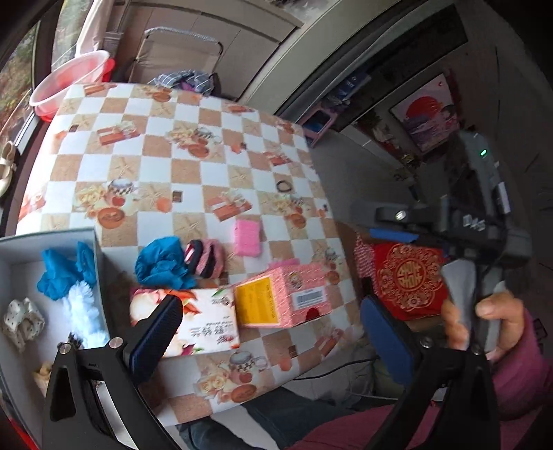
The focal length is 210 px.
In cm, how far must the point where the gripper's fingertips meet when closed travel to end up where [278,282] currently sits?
13.6

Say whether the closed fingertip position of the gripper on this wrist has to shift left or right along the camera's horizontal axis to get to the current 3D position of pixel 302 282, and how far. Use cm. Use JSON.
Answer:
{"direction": "right", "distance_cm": 4.1}

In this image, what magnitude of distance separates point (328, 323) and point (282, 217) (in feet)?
0.93

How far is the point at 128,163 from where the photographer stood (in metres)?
0.33

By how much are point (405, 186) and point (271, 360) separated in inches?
182.23

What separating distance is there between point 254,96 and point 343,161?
1263 mm

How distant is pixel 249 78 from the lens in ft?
4.05

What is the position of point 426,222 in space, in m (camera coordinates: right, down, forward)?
(0.089, -0.008, 0.098)

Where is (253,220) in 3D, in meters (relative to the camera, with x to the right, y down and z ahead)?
(-0.038, -0.034, 0.459)

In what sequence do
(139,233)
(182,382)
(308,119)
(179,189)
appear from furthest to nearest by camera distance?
1. (308,119)
2. (179,189)
3. (139,233)
4. (182,382)

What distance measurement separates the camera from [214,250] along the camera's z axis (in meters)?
0.34

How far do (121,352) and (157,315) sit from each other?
0.091 ft

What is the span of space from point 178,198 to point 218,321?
23.7 centimetres

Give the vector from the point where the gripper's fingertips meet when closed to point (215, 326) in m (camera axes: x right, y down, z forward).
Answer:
(-0.077, 0.090, 0.137)

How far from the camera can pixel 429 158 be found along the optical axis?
9.970ft

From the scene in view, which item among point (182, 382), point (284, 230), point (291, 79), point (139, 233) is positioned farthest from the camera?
point (291, 79)

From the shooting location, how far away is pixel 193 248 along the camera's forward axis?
12.24 inches

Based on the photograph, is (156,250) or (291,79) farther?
(291,79)

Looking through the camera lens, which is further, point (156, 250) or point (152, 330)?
point (156, 250)

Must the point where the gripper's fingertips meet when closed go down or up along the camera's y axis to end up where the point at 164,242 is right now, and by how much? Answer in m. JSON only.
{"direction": "up", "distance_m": 0.025}

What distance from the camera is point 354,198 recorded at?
1976 millimetres

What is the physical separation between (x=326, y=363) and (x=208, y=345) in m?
1.14

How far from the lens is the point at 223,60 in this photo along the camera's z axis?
1026 millimetres

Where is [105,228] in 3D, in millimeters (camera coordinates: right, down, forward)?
(-274, -13, 272)

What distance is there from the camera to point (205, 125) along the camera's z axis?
47.0cm

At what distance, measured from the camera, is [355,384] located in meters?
1.15

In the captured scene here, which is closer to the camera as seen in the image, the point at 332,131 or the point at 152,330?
the point at 152,330
